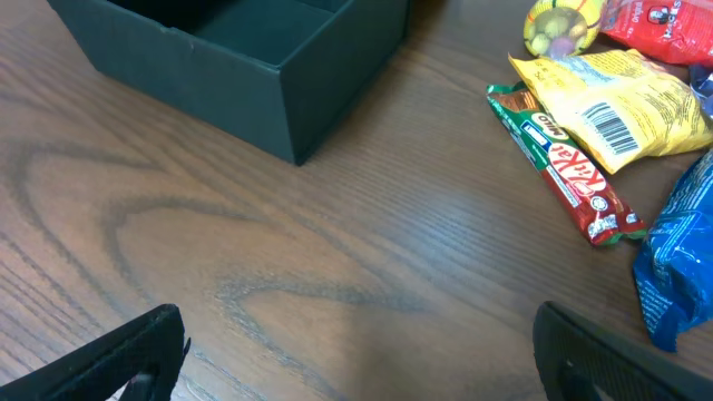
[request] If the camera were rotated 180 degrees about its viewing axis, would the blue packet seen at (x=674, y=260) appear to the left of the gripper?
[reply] yes
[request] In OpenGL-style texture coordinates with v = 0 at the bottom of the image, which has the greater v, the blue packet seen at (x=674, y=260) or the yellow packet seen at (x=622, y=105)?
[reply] the yellow packet
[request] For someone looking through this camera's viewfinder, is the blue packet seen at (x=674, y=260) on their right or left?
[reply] right
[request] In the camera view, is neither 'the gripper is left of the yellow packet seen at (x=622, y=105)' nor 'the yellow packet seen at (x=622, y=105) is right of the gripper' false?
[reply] yes
